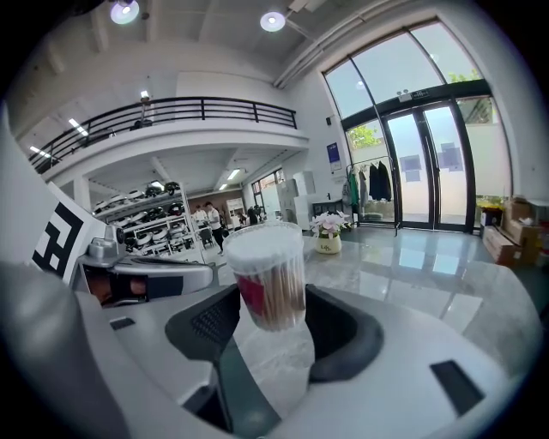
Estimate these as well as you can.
(1) Which is farther from the spot the photo was taken from, pixel (346,237) or the cotton swab container at (267,274)?
Solution: pixel (346,237)
(2) What's the camera depth reading for pixel (257,183) in metres?
Solution: 5.51
(3) Tell me how far it is between pixel (257,183) and the cotton swab container at (267,274). [metres]
Solution: 5.78
(4) Camera-to-pixel (315,191) range in metres?
Solution: 3.55
(5) Which lies at the greater depth: pixel (243,129) or pixel (256,201)?
Solution: pixel (256,201)
(6) Guess how far pixel (219,158) is from the lens. [metres]
Solution: 3.28
(7) Along the viewing direction, how far away is pixel (280,184) in metres?
Solution: 4.09
(8) Estimate the distance that separates pixel (219,158) and pixel (256,201). [metres]
Solution: 2.67
